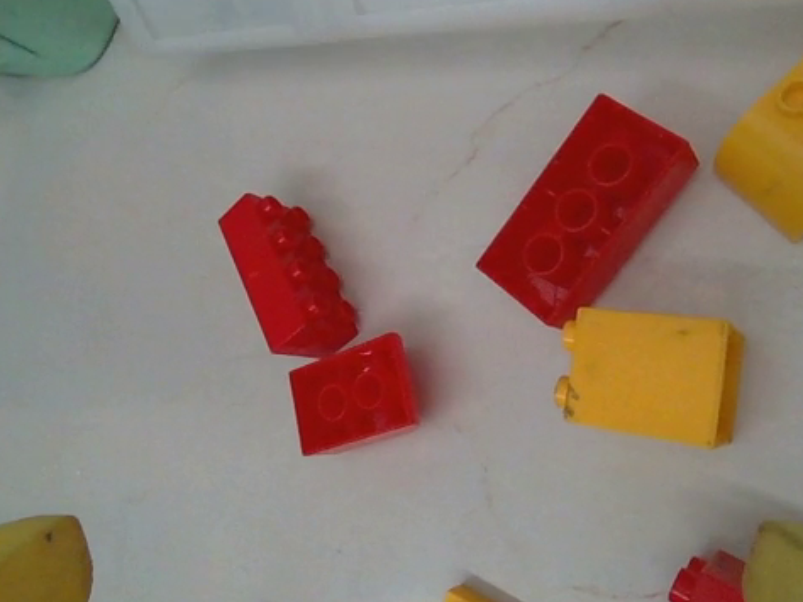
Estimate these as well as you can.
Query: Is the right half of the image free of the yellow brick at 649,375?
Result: no
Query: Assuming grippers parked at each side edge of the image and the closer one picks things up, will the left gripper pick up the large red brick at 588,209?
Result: no
